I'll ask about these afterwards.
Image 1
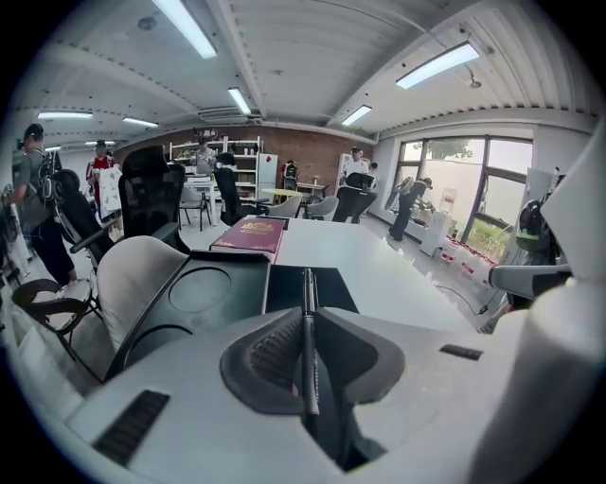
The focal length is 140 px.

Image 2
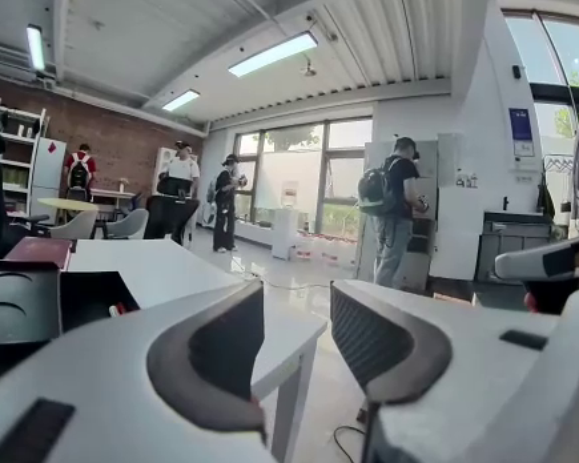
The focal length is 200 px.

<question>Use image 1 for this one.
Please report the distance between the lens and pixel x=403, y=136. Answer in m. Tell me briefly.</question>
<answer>Seen from the camera, pixel x=403, y=136 lies at a depth of 2.93 metres.</answer>
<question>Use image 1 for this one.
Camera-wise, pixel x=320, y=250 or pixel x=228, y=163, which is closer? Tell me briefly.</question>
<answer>Comparing how far pixel x=320, y=250 and pixel x=228, y=163 are from the camera, the nearer is pixel x=320, y=250.</answer>
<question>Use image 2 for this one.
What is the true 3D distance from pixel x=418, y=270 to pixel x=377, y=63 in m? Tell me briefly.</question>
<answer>A string stretched from pixel x=418, y=270 to pixel x=377, y=63 would measure 2.62 metres.</answer>
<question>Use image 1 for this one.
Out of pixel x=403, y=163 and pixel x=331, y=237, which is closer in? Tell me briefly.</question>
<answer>Between pixel x=403, y=163 and pixel x=331, y=237, the one closer to the camera is pixel x=331, y=237.</answer>
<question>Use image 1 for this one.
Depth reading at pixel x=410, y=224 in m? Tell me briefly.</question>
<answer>The range from the camera to pixel x=410, y=224 is 2.87 metres.</answer>
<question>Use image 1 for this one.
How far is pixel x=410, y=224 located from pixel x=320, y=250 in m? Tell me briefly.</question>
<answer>Taking depth into account, pixel x=410, y=224 and pixel x=320, y=250 are 3.44 metres apart.</answer>
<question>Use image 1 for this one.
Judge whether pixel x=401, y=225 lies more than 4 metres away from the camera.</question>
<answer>No.</answer>
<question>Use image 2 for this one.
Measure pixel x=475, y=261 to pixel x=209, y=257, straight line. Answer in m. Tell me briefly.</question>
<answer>Going straight from pixel x=475, y=261 to pixel x=209, y=257 covers 3.30 metres.</answer>
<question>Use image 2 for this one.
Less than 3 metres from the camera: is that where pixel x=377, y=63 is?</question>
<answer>Yes.</answer>
